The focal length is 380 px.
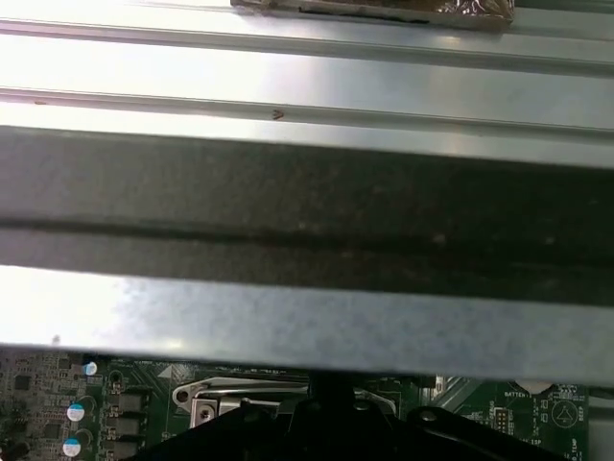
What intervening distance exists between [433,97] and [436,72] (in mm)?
15

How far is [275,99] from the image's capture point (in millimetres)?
214

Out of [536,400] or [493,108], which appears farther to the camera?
[493,108]

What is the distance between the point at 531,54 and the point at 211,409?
10.07 inches

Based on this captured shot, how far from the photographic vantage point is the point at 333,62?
0.709ft

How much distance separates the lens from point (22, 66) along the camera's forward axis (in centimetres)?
21.2

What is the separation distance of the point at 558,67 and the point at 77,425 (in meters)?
0.32

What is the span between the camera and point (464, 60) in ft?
0.71

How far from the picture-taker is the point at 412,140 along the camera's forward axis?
21.2 cm

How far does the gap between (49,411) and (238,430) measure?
0.13 metres

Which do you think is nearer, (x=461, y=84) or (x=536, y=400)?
(x=536, y=400)

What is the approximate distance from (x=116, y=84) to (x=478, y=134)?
206 mm

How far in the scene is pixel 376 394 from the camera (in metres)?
0.18

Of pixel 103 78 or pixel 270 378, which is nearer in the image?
pixel 270 378

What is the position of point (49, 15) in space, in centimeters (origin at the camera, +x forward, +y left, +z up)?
(21.5, 14.6, 12.5)

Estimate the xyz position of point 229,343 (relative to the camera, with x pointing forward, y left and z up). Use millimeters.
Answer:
(33, 7, -10)

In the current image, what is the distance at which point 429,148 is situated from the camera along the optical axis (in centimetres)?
21.1

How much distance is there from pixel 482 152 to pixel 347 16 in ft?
0.36

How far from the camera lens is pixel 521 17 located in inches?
8.64

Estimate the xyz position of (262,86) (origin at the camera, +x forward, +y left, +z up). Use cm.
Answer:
(21.5, 2.4, 8.3)

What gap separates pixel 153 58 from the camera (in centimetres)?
21.5
